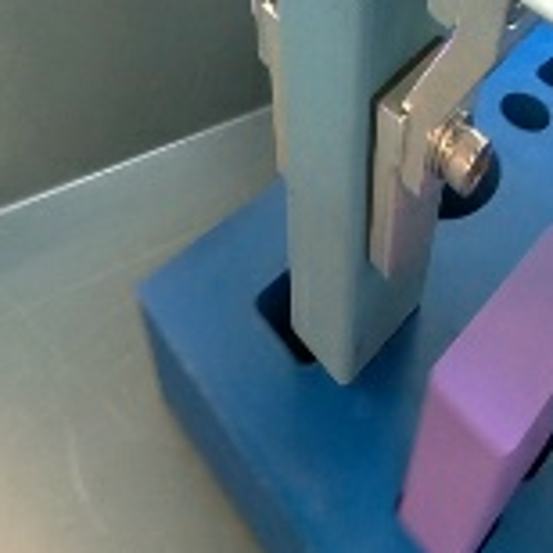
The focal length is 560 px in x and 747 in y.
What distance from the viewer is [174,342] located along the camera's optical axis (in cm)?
18.6

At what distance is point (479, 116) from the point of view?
0.242 m

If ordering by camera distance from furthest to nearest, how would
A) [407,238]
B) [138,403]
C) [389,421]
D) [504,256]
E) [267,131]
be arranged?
[267,131]
[138,403]
[504,256]
[389,421]
[407,238]

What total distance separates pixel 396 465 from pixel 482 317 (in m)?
0.053

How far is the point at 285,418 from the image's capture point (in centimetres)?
16.9

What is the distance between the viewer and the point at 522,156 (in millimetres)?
228

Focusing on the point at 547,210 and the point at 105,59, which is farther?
the point at 105,59

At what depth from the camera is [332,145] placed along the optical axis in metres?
0.125

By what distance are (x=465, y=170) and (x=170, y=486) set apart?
15.0cm

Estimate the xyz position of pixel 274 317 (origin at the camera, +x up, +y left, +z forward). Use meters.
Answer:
(-0.012, 0.000, 0.208)

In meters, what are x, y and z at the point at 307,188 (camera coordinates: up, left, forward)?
(0.016, -0.008, 0.140)

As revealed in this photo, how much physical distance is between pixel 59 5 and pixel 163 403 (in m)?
0.146

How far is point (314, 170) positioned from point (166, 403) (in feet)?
0.411

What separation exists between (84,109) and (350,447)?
0.200 m

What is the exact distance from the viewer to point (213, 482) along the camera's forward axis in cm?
21.3

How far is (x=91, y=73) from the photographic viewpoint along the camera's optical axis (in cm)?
28.5

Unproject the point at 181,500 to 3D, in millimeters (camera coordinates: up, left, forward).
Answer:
(-63, 35, 210)

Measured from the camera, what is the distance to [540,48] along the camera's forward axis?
10.61 inches

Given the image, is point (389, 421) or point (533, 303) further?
point (389, 421)

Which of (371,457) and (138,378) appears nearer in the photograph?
(371,457)

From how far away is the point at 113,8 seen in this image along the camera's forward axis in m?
0.277

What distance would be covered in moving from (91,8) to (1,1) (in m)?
0.037

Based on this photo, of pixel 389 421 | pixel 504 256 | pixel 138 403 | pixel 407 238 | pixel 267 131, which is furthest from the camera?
pixel 267 131
